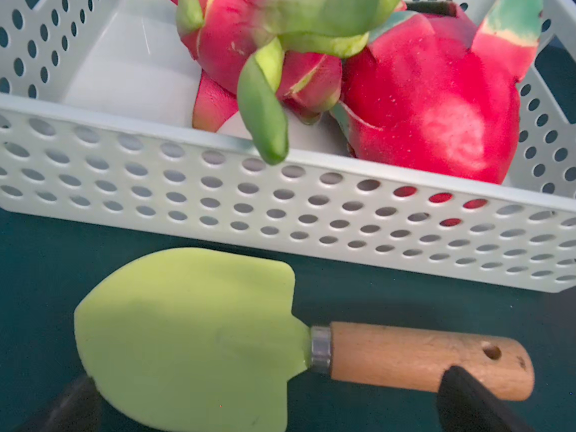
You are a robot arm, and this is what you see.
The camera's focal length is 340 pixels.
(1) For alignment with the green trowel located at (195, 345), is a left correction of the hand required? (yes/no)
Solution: Yes.
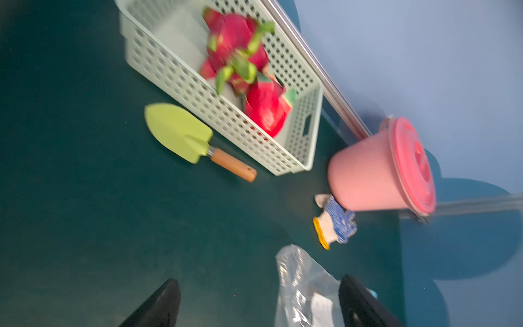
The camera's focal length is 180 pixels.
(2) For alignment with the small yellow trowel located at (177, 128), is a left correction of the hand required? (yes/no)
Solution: Yes.
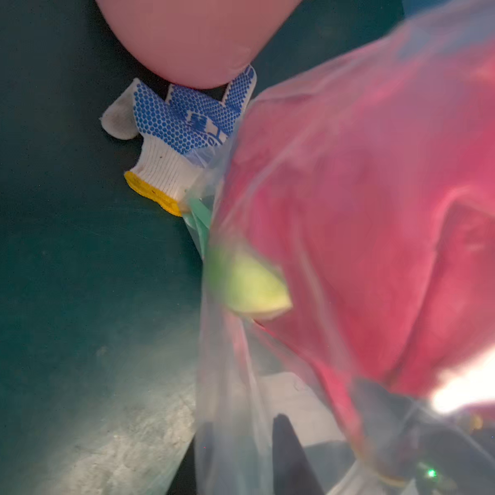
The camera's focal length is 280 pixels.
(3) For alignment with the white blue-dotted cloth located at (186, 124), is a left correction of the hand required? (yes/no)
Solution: Yes.
